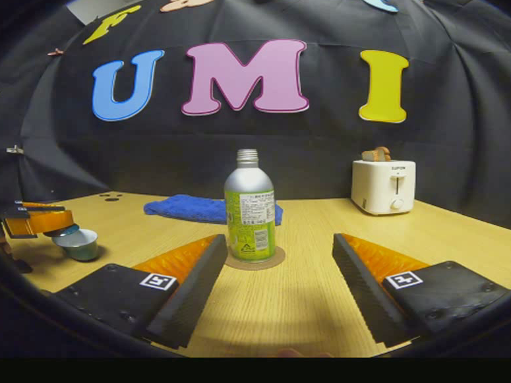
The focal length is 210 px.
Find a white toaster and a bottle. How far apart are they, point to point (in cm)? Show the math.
White toaster: at (383, 186), depth: about 45.0 cm
Bottle: at (250, 205), depth: about 25.0 cm
Gap across the image: about 28.1 cm
Depth gap = 45.0 - 25.0 = 20.0 cm
Distance = sqrt(gap across the image^2 + depth gap^2) = sqrt(28.1^2 + 20.0^2) = 34.5 cm
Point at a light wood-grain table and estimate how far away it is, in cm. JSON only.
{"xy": [291, 307], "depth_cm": 16.7}
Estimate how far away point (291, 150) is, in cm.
60.5
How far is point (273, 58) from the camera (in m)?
0.55
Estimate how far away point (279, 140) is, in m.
0.60
